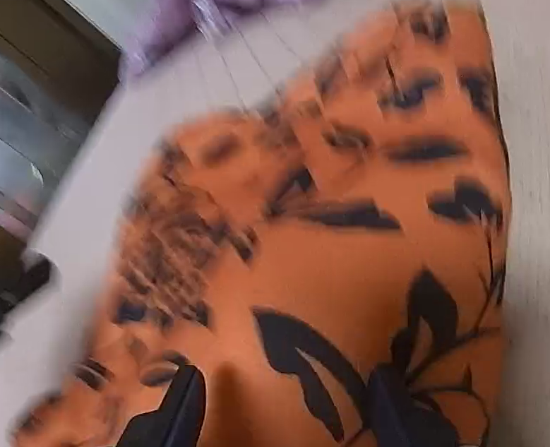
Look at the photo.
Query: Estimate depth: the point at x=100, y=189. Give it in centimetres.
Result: 52.4 centimetres
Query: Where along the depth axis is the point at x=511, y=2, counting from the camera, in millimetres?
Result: 250 millimetres
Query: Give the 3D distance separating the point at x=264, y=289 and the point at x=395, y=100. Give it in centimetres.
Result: 10.1 centimetres
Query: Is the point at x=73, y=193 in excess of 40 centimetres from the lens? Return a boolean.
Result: True
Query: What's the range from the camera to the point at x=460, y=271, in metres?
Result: 0.126 metres
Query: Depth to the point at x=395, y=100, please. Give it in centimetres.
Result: 18.1 centimetres
